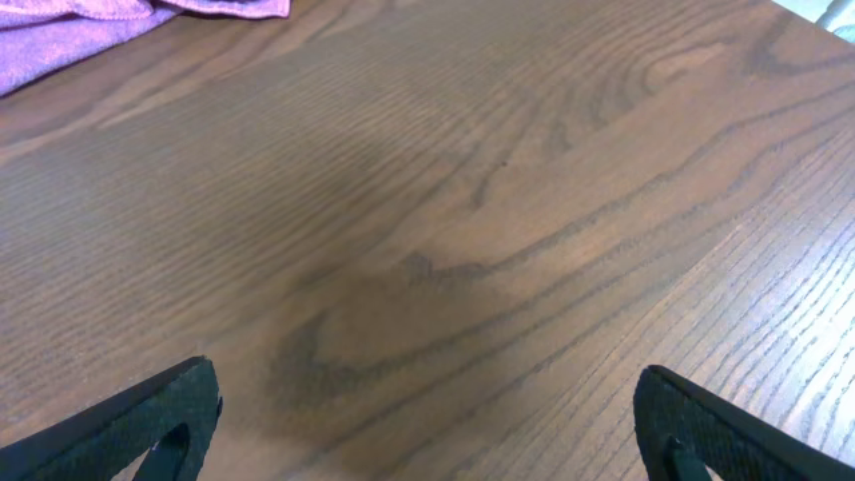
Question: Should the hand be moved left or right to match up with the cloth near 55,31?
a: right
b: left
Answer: b

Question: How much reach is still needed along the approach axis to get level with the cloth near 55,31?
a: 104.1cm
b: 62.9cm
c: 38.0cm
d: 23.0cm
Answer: d

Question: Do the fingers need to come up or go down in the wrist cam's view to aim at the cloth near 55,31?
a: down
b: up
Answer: b

